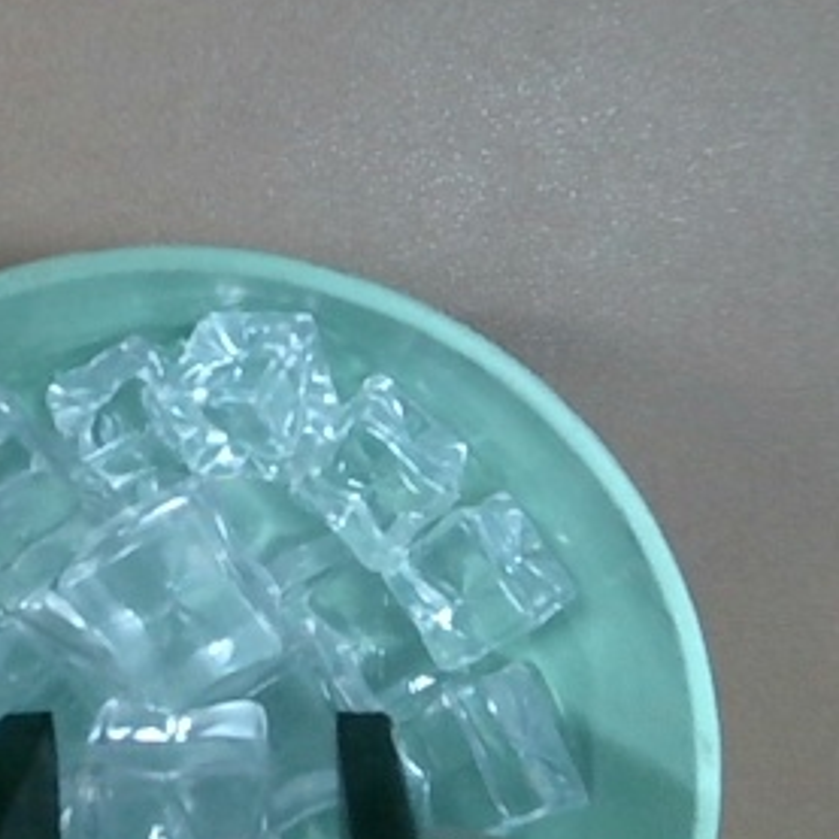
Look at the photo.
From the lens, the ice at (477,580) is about 16.6 centimeters away.
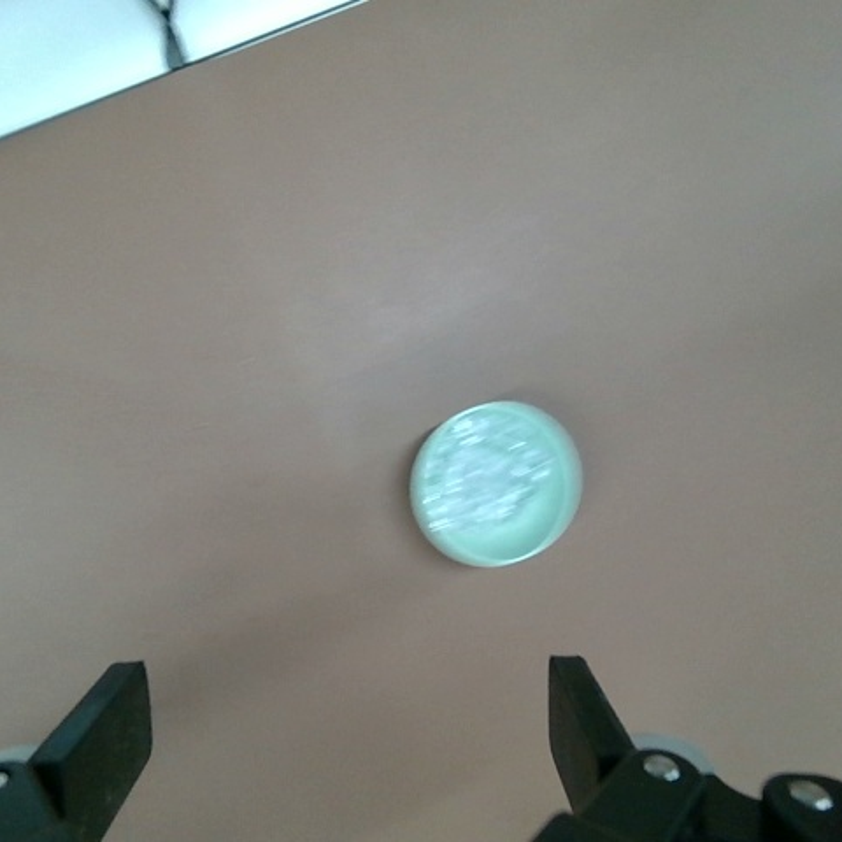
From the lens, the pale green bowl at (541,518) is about 58.8 centimeters away.
